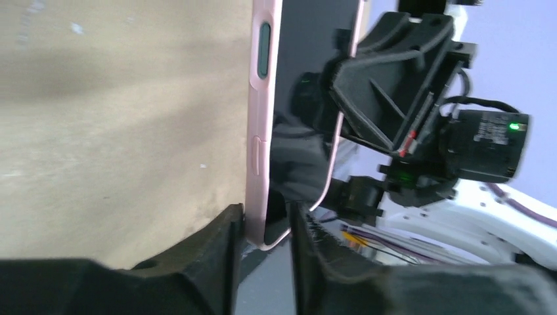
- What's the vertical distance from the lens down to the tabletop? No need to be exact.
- The camera is 219 millimeters above the tabletop.
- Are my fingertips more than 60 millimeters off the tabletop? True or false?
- true
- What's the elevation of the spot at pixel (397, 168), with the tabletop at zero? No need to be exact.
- Measured up from the tabletop, the spot at pixel (397, 168) is at 171 millimeters.
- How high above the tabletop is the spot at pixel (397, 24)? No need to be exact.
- The spot at pixel (397, 24) is 163 millimeters above the tabletop.
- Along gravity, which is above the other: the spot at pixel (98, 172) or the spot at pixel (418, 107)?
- Of the spot at pixel (98, 172) and the spot at pixel (418, 107), the spot at pixel (418, 107) is higher.
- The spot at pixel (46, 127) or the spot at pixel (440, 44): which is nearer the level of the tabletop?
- Of the spot at pixel (46, 127) and the spot at pixel (440, 44), the spot at pixel (46, 127) is lower.
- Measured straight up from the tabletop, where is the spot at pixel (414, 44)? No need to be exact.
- The spot at pixel (414, 44) is 181 millimeters above the tabletop.
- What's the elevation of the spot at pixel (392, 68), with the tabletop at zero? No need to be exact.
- Relative to the tabletop, the height of the spot at pixel (392, 68) is 175 millimeters.
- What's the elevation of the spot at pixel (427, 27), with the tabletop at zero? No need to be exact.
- Relative to the tabletop, the height of the spot at pixel (427, 27) is 183 millimeters.
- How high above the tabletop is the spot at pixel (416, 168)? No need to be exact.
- Relative to the tabletop, the height of the spot at pixel (416, 168) is 191 millimeters.
